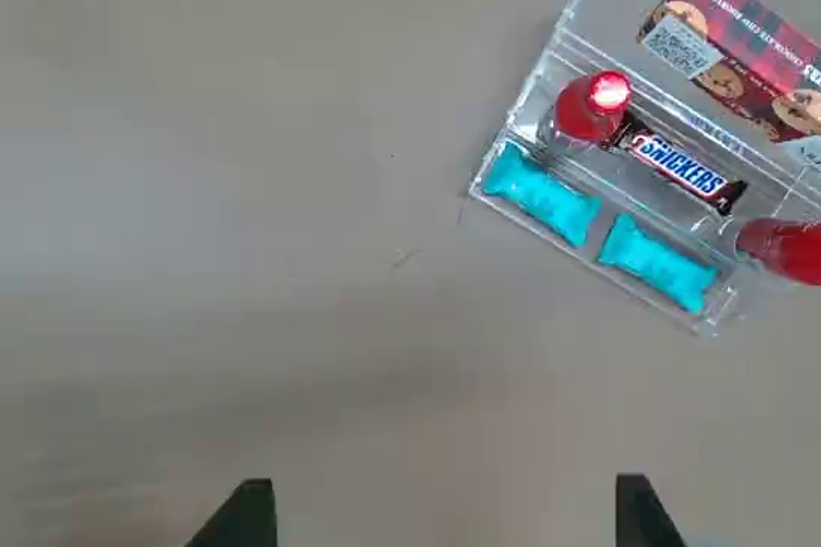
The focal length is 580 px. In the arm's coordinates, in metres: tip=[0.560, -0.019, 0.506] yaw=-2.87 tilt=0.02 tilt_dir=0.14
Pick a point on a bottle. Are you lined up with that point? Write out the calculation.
Bottle: pixel (817, 254)
Spot straight below the gripper: (487, 274)
Gap right in the picture: about 0.254 m
Gap up in the picture: about 0.036 m
Picture right, in the arm's axes = (cos(yaw), sin(yaw)) = (cos(-2.87), sin(-2.87)) = (-0.963, -0.268)
Picture up, in the arm's axes = (-sin(yaw), cos(yaw)) = (0.268, -0.963)
Move = gap right * picture right + gap up * picture up = 0.254 * (-0.963, -0.268) + 0.036 * (0.268, -0.963) = (-0.235, -0.103) m
New position = tip + move = (0.560, -0.019) + (-0.235, -0.103) = (0.325, -0.122) m
Distance to move = sqrt((-0.235)^2 + (-0.103)^2) = 0.257 m
Lined up (within 0.02 m)? 0.257 >= 0.02, so no
